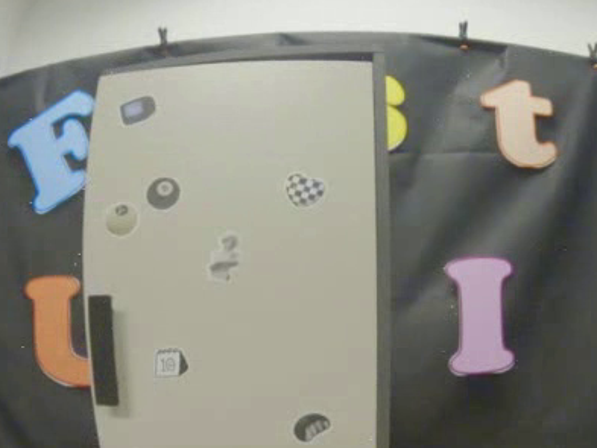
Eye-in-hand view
Input: Which would the camera see as farther away: the shoe cabinet at x=240, y=321 or the spot at x=454, y=268?
A: the shoe cabinet at x=240, y=321
B: the spot at x=454, y=268
Output: B
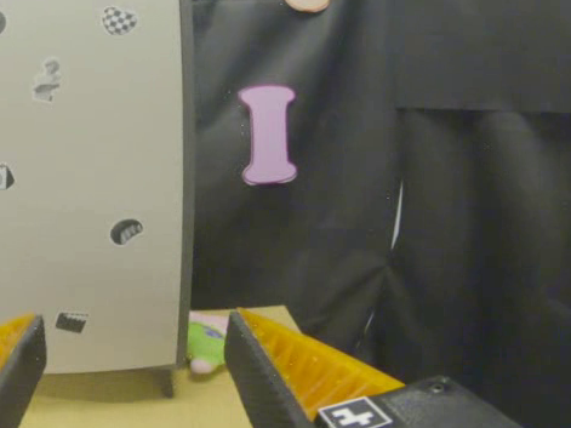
Input: Which would the camera see as farther away: the shoe cabinet door at x=66, y=137 or the spot at x=428, y=148?
A: the spot at x=428, y=148
B: the shoe cabinet door at x=66, y=137
Output: A
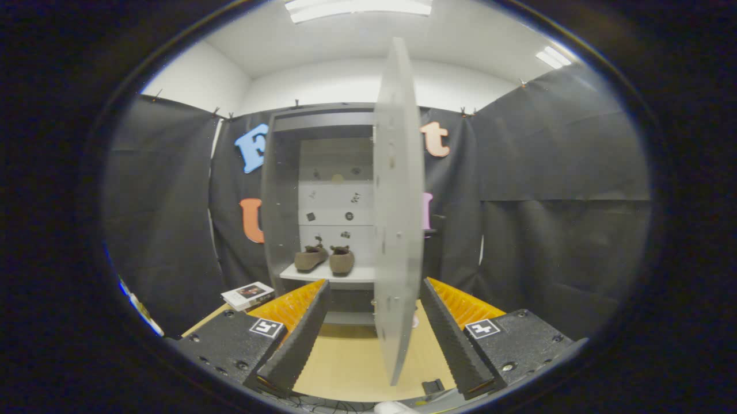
Input: Which would the camera see as farther away: the small white booklet at x=249, y=294 or the spot at x=493, y=148?
A: the small white booklet at x=249, y=294
B: the spot at x=493, y=148
Output: B
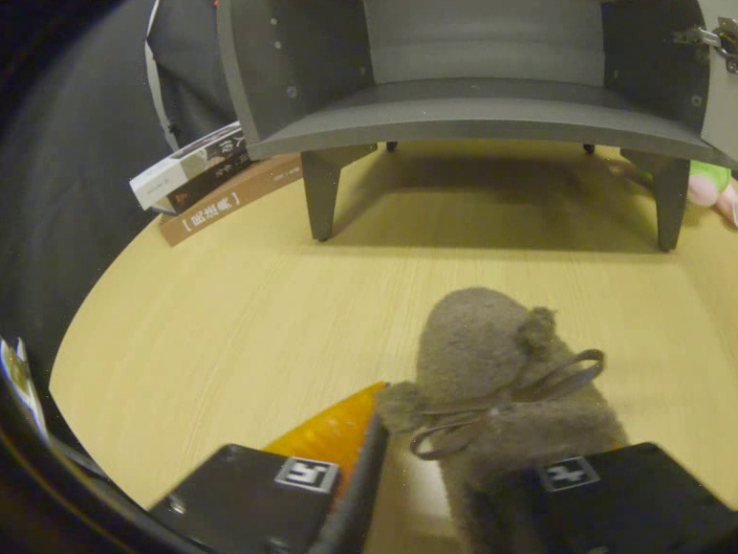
Input: Which would the camera see as farther away: the wooden table at x=215, y=319 or the grey shoe cabinet at x=474, y=123?
A: the grey shoe cabinet
B: the wooden table
Output: B
